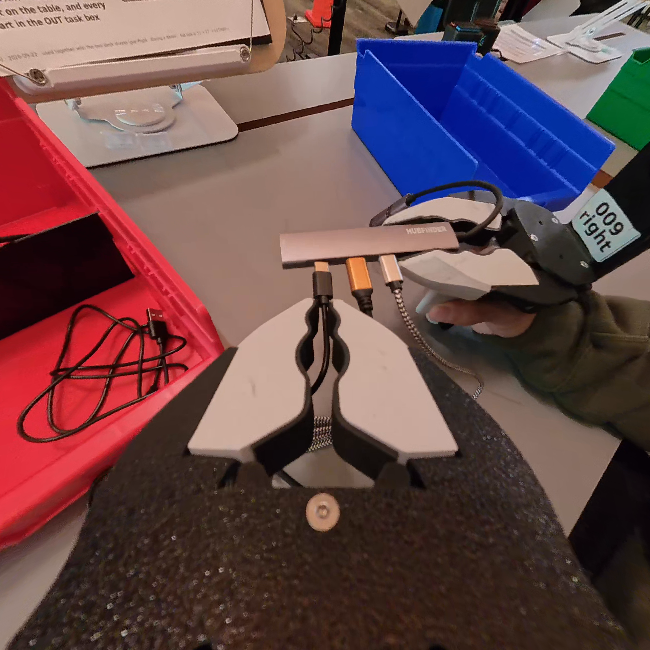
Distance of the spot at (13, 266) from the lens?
approximately 188 mm
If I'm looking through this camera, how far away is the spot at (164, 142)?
approximately 360 mm
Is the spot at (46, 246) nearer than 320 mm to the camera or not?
yes
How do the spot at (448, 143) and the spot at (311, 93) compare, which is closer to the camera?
the spot at (448, 143)
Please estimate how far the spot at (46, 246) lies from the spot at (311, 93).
approximately 499 mm
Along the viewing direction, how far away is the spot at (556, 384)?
approximately 242 mm
